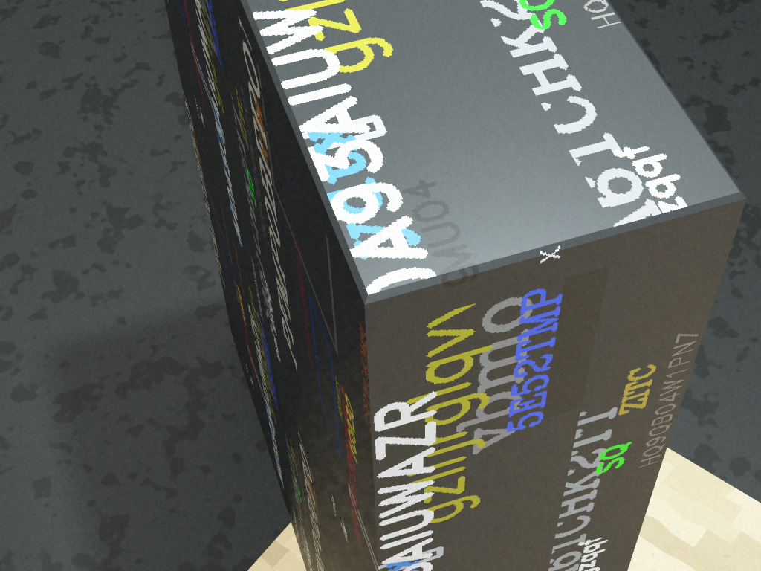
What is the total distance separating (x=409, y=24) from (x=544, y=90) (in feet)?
0.08

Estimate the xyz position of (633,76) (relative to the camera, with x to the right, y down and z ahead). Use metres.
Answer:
(0.038, -0.031, 0.182)

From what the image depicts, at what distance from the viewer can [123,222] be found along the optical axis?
1.744 ft

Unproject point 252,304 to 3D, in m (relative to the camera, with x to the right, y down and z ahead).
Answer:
(-0.036, 0.005, 0.343)

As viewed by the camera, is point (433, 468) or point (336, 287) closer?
point (336, 287)

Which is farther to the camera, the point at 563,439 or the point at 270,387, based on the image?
the point at 270,387

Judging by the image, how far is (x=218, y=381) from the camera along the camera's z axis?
0.48 meters

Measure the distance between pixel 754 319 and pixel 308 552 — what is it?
21.2 centimetres

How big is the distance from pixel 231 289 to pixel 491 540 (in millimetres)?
207

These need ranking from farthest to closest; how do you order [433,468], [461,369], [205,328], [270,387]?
[205,328], [270,387], [433,468], [461,369]

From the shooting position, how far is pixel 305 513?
0.36m

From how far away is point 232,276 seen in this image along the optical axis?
0.39 meters

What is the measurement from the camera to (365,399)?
180mm

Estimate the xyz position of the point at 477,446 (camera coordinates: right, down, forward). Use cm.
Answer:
(1.6, 2.6, 19.7)

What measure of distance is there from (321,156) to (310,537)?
0.22m

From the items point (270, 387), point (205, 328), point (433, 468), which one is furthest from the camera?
point (205, 328)

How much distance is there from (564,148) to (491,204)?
0.59 inches

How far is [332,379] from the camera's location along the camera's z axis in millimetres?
211

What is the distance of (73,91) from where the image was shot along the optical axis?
583 mm

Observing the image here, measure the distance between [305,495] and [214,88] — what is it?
0.396 feet

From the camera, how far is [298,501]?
0.38 m

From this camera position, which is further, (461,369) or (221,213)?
(221,213)

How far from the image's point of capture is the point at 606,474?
0.22 m
